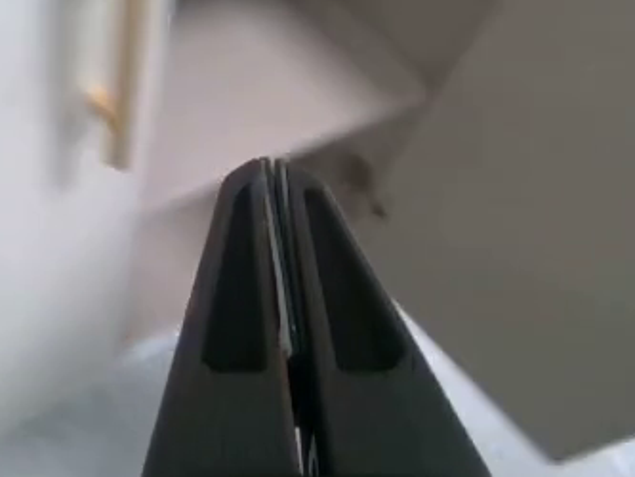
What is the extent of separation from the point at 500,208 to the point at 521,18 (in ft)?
0.709

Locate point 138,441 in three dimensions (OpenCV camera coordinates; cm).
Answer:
(-22.4, 25.4, 76.3)

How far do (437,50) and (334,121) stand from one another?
0.156 meters

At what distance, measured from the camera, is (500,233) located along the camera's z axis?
758 millimetres

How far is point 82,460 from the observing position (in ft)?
2.388

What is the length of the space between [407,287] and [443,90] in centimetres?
29.0

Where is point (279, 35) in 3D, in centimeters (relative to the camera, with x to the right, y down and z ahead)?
(-4.3, -22.3, 67.7)

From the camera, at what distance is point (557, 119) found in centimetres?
64.9

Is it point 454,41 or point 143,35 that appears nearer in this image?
point 143,35

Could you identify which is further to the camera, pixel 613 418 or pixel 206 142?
pixel 613 418

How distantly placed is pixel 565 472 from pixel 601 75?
61.2cm

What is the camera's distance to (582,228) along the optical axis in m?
0.693

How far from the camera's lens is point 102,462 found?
737mm

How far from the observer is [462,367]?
90.2 centimetres

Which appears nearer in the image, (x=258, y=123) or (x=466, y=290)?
(x=258, y=123)

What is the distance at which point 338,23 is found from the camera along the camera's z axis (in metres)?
0.731

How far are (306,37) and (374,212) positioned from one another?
0.880ft

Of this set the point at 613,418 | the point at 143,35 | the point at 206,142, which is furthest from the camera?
the point at 613,418

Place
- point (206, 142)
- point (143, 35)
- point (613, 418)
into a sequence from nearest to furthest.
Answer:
point (143, 35) < point (206, 142) < point (613, 418)

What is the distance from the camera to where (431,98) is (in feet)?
2.407

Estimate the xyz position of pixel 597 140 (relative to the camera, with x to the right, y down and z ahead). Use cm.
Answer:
(26.5, -9.5, 63.5)

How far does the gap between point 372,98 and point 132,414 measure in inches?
19.12

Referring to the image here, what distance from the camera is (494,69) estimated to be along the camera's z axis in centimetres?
66.3
